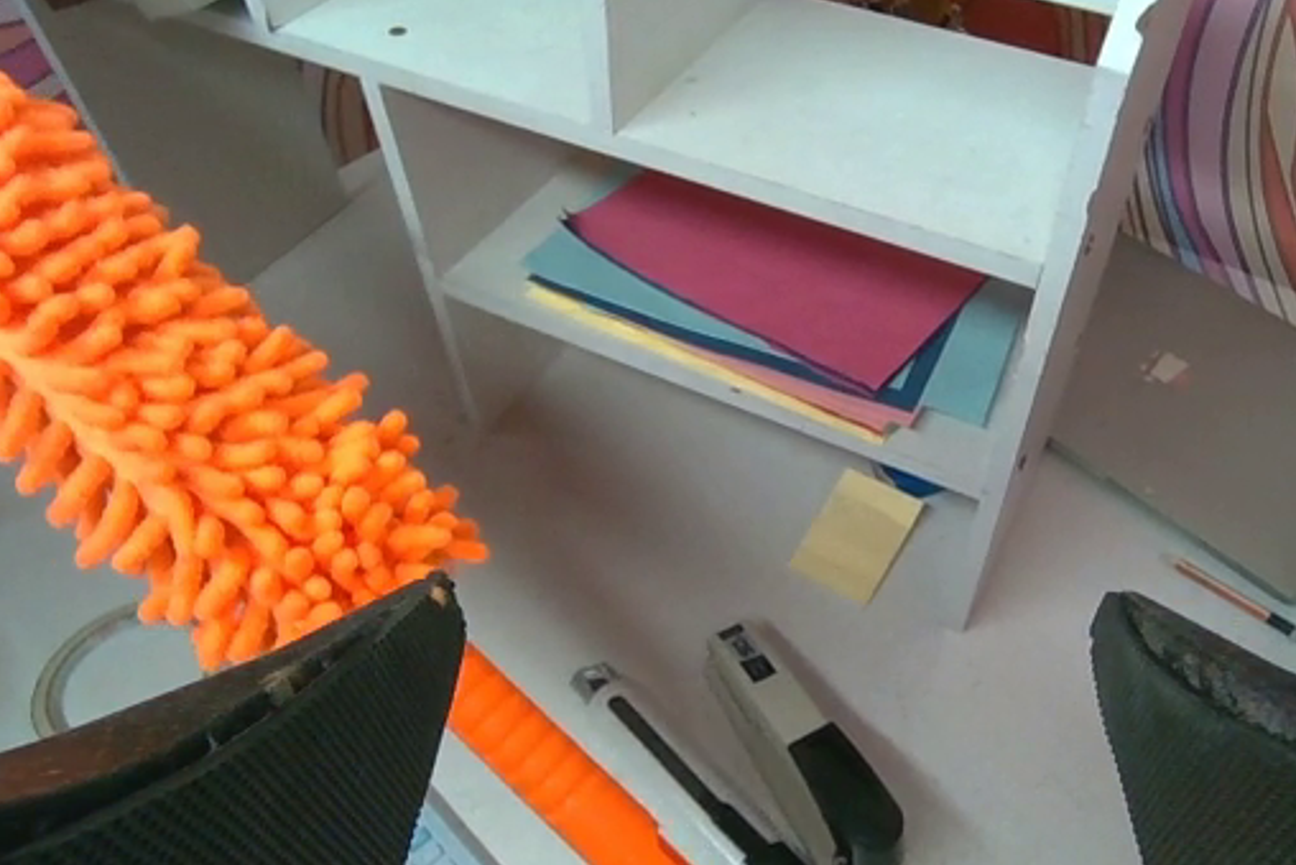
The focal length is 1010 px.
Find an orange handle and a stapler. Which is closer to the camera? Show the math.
Orange handle: at (572, 794), depth ≈ 30.2 cm
Stapler: at (845, 815), depth ≈ 43.3 cm
Depths: 30.2 < 43.3
Closer to the camera: orange handle
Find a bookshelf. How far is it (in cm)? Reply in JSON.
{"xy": [526, 62], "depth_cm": 44.5}
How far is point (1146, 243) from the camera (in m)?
0.773
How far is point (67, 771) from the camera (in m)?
0.075
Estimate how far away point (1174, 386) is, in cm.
65.9
